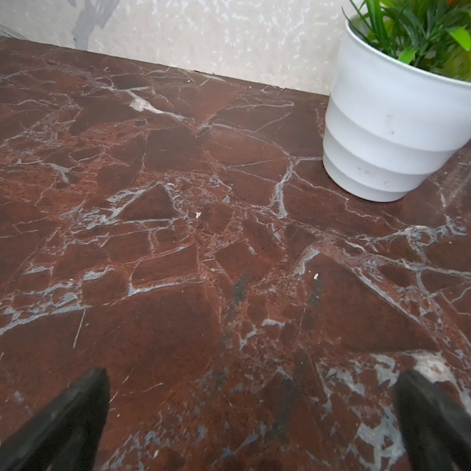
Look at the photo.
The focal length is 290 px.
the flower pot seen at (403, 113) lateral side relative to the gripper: right
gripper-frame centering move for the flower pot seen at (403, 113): 10.9 cm right, then 5.6 cm up
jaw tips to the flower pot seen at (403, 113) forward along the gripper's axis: 14.3 cm
